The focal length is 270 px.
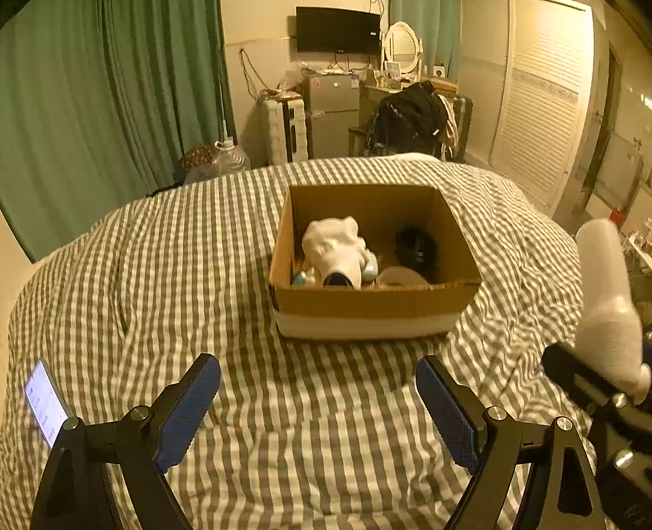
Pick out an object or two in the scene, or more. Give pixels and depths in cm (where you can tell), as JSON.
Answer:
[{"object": "open cardboard box", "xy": [372, 306], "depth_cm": 25.7}, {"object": "small fridge", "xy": [332, 114], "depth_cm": 185.2}, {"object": "checked bedspread", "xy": [239, 291], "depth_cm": 38.5}, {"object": "lit phone", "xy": [45, 405]}, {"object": "dark bag", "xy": [412, 114], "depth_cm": 123.4}]

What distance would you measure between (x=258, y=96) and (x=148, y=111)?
0.93 m

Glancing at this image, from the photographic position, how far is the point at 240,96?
72.18 inches

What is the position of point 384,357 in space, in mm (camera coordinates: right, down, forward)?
(70, 109, 305)

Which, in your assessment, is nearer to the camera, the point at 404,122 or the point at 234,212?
the point at 234,212

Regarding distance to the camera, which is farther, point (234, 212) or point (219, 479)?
point (234, 212)

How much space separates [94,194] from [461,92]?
329.4 cm

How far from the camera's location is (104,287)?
0.32 m

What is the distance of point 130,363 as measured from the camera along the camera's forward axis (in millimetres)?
280

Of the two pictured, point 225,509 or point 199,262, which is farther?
point 199,262

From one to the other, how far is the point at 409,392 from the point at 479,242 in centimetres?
33.0

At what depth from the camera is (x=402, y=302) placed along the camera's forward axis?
25.5cm

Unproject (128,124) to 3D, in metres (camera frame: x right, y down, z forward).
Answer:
(-1.530, -1.147, 1.508)

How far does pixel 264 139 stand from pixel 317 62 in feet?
2.71

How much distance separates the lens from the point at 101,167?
1171 mm

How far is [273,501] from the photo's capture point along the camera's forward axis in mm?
178

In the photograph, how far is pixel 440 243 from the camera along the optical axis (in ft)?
1.16

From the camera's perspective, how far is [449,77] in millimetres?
2150
